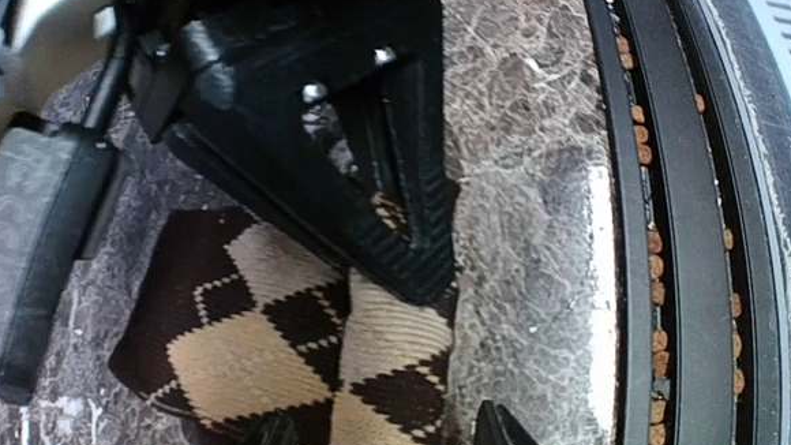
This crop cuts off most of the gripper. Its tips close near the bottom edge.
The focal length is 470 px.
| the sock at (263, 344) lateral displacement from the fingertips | left by 3.3 centimetres |
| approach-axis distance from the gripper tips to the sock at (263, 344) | 3.2 centimetres |
